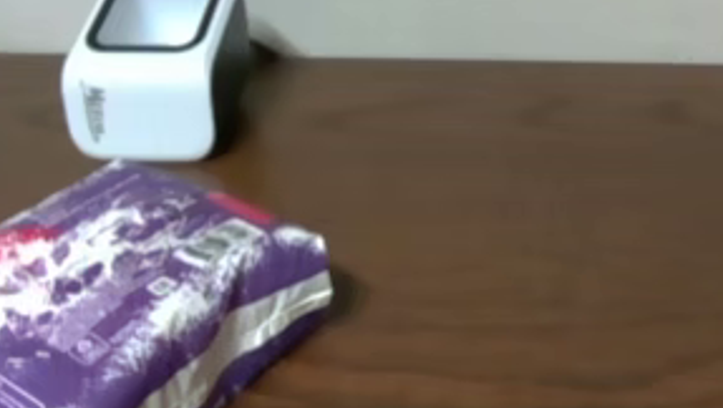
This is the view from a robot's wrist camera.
**Question:** quick check: the surface at (x=444, y=212) or the surface at (x=210, y=308) closer to cam?
(a) the surface at (x=210, y=308)
(b) the surface at (x=444, y=212)
**Answer:** (a) the surface at (x=210, y=308)

**Question:** quick check: the surface at (x=202, y=195) or the surface at (x=646, y=190) closer to cam?
(a) the surface at (x=202, y=195)
(b) the surface at (x=646, y=190)
**Answer:** (a) the surface at (x=202, y=195)

**Question:** Estimate the true distance between the surface at (x=210, y=308) and the surface at (x=633, y=255).
(a) 40 cm
(b) 79 cm
(c) 154 cm
(d) 20 cm
**Answer:** (d) 20 cm

**Question:** Distance from the surface at (x=202, y=195) to the surface at (x=646, y=190)?
(a) 35 cm
(b) 16 cm
(c) 10 cm
(d) 23 cm
**Answer:** (d) 23 cm

**Question:** What distance is the surface at (x=633, y=255) from the camera at?
(a) 26 cm
(b) 18 cm
(c) 39 cm
**Answer:** (c) 39 cm

